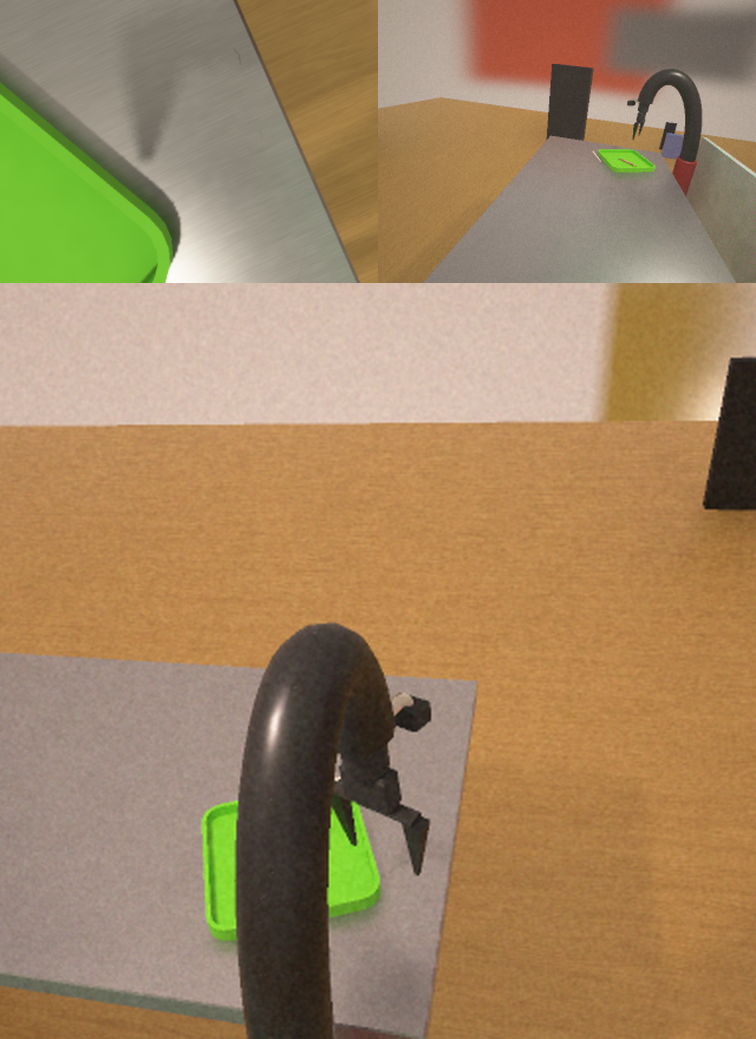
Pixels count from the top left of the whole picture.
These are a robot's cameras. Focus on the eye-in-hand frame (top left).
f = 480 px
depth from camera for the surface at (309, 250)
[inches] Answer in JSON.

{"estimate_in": 9}

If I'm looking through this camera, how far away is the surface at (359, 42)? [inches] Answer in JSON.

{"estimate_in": 42}

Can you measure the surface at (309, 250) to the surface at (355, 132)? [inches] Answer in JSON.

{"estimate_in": 36}

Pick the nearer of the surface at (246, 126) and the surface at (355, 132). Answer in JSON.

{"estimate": "surface at (246, 126)"}

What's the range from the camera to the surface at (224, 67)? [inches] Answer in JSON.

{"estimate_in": 9}

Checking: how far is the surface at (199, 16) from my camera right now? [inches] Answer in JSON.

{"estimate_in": 9}

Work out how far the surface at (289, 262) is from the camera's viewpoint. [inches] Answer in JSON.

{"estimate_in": 9}

